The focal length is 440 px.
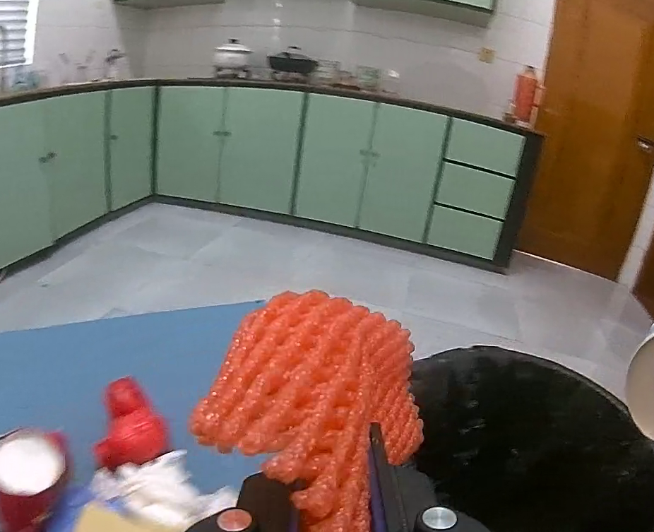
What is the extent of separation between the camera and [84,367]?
1.321 ft

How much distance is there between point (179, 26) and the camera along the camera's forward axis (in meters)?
2.575

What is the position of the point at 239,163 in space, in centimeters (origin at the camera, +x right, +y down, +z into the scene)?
(-48.1, -57.1, 231.3)

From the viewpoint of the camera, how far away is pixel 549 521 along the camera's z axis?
0.438m

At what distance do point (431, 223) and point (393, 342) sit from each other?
2083 millimetres

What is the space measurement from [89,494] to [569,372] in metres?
0.526

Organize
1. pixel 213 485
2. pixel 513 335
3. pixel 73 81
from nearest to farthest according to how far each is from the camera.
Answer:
pixel 213 485 → pixel 513 335 → pixel 73 81

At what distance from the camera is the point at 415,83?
7.803 feet

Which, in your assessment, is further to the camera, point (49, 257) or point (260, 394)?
point (49, 257)

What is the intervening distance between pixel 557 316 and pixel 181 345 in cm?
181.5

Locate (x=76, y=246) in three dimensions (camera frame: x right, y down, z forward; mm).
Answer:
(-1209, -127, 1850)

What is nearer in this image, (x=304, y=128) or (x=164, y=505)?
(x=164, y=505)

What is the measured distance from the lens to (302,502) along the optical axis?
8.1cm

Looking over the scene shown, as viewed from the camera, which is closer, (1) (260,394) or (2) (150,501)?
(1) (260,394)

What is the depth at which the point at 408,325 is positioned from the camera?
1556mm

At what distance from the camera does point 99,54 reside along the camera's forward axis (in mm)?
2261

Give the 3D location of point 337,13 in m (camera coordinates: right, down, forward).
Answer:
(0.058, -1.555, 2.331)

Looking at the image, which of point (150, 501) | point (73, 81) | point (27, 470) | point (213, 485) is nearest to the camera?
point (27, 470)

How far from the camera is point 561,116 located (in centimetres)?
220.9

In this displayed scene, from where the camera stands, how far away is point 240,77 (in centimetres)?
235.5

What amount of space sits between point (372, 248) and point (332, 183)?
0.395 m

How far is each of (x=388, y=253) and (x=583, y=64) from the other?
168.6cm

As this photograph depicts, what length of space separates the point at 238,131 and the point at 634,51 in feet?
7.953
